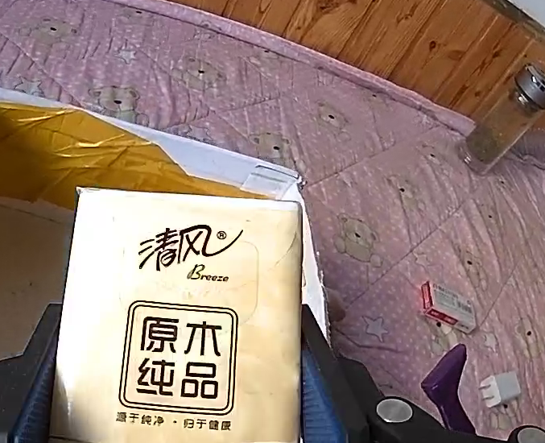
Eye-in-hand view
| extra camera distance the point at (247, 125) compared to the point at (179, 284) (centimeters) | 44.2 |
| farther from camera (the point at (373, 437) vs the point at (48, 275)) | point at (48, 275) |
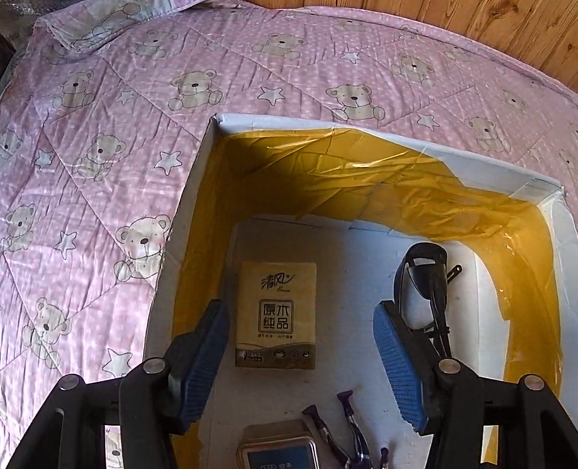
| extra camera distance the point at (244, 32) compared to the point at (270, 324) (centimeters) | 15.5 |
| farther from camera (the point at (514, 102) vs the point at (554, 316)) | point at (514, 102) |
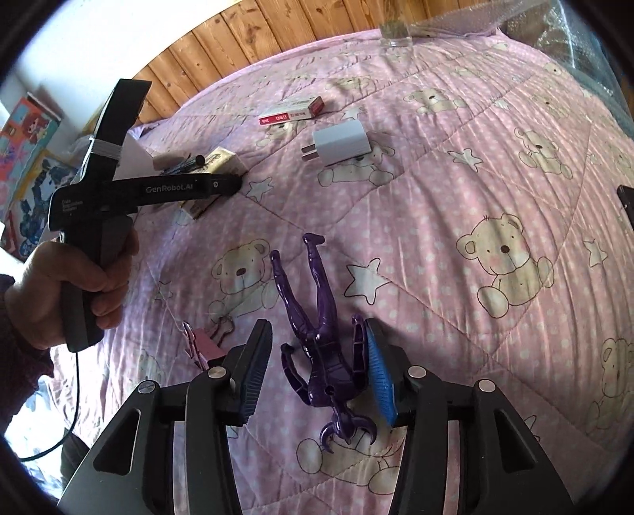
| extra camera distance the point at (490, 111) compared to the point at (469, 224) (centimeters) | 3.6 |
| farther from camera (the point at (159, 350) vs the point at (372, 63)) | point at (372, 63) |
